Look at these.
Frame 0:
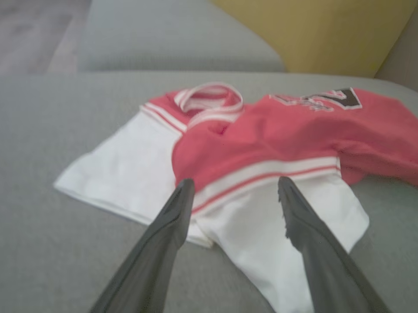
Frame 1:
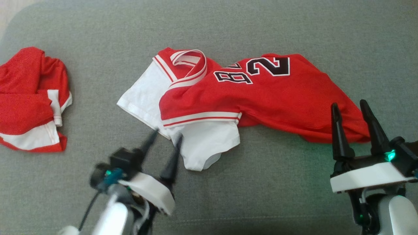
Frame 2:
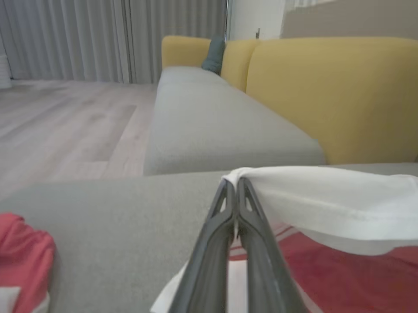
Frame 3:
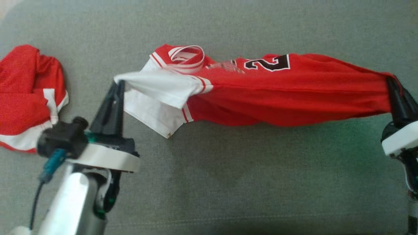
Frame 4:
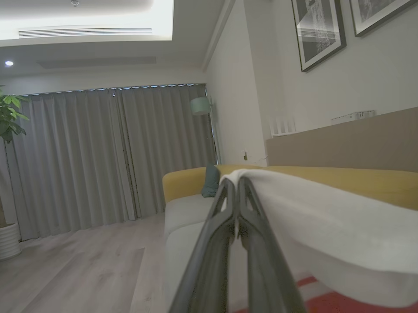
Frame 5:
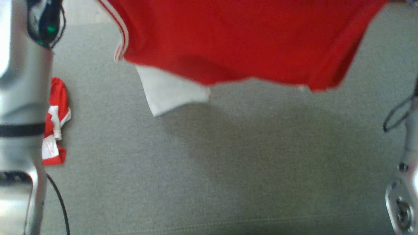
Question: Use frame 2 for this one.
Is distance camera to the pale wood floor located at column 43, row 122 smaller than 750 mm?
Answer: No

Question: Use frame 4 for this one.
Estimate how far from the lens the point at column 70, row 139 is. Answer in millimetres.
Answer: The depth of the point at column 70, row 139 is 3421 mm.

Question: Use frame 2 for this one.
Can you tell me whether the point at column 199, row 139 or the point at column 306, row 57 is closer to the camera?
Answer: Between the point at column 199, row 139 and the point at column 306, row 57, the one more in the foreground is the point at column 199, row 139.

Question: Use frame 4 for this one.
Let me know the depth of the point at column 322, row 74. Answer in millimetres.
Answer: The camera sees the point at column 322, row 74 at a depth of 1420 mm.

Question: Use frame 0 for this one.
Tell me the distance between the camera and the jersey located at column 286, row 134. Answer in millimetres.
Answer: The distance from the camera to the jersey located at column 286, row 134 is 177 mm.

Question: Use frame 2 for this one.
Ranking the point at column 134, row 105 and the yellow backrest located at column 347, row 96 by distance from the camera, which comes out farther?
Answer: Between the point at column 134, row 105 and the yellow backrest located at column 347, row 96, the one lying at greater depth is the point at column 134, row 105.

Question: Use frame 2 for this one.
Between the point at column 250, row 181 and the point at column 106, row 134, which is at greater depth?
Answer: Of the pair the point at column 250, row 181 and the point at column 106, row 134, the one farther out is the point at column 106, row 134.

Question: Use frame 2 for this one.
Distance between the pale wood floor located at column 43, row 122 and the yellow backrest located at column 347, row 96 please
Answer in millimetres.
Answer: Going straight from the pale wood floor located at column 43, row 122 to the yellow backrest located at column 347, row 96 covers 2006 mm.

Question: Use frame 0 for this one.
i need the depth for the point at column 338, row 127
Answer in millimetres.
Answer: The point at column 338, row 127 appears at a camera distance of 184 mm.

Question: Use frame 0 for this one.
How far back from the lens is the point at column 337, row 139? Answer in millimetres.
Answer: Relative to the camera, the point at column 337, row 139 sits at a depth of 186 mm.

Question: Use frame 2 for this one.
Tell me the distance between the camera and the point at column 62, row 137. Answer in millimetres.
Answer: The depth of the point at column 62, row 137 is 1484 mm.

